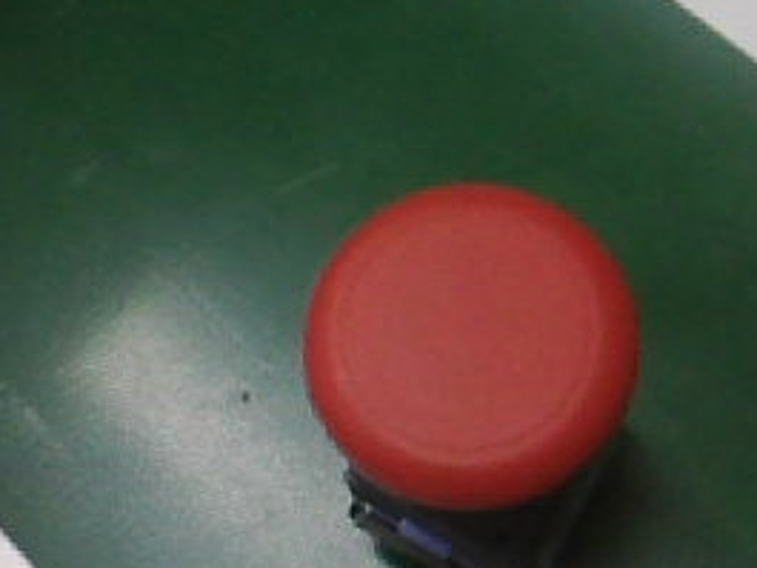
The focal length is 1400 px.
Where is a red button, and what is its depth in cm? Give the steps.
Pixel: (472, 329)
Edges: (307, 346), (635, 346)
Size in pixels = 635 - 307 = 328 px
Real size ≈ 4.0 cm
Distance from the camera = focal length · real size / size in pixels = 1400 · 4.0 / 328 = 17.1 cm
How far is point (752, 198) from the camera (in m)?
0.238
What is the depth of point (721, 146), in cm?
24.2
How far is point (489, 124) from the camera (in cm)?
24.9
